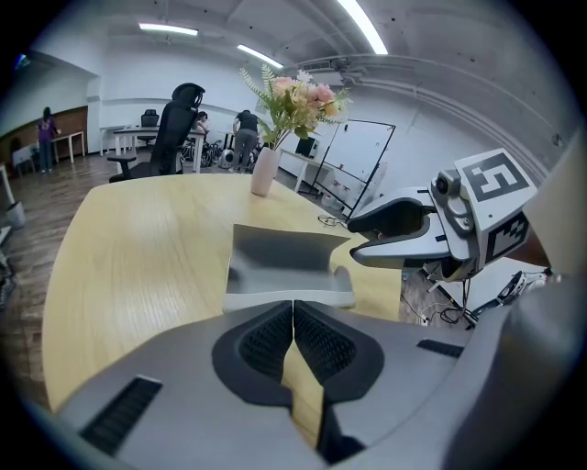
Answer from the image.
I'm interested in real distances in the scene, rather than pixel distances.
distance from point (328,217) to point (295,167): 13.5 ft
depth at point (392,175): 8.2 ft
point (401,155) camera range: 7.5 ft
